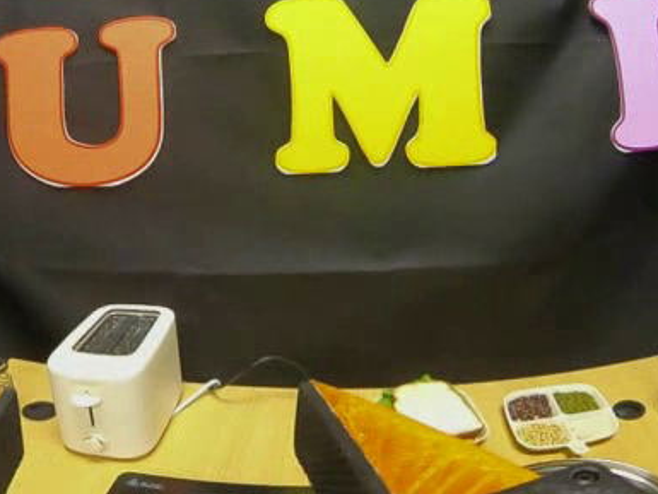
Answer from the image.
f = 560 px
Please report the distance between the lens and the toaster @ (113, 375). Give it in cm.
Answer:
~53.7 cm
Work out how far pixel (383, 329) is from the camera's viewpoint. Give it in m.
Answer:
~0.859 m
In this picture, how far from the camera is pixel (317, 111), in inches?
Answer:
~30.3 in
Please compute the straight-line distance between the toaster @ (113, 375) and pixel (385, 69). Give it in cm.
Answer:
~58.7 cm
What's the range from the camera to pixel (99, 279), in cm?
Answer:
~80.3 cm
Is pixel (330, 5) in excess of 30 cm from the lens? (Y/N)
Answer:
Y
